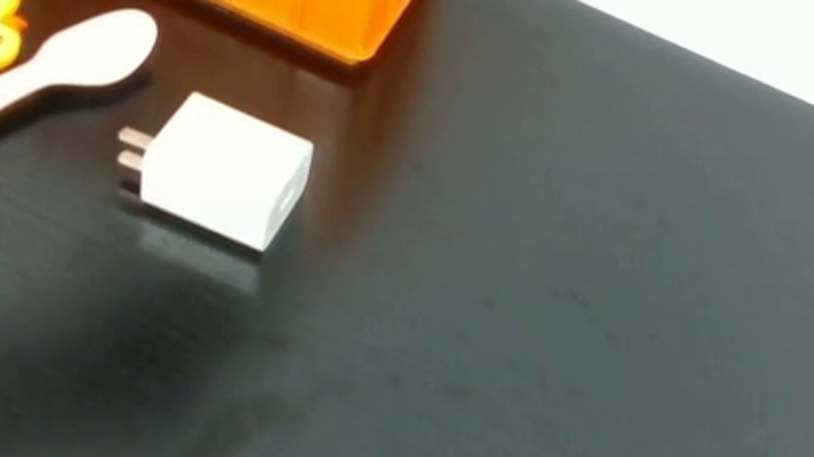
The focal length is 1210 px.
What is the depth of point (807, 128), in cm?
67.8
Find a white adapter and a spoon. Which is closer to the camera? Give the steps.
White adapter: pixel (220, 168), depth ~ 48.6 cm
Spoon: pixel (100, 48), depth ~ 53.5 cm
Compare the depths: 48.6 < 53.5
Answer: white adapter
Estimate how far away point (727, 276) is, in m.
0.581
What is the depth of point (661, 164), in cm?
62.0
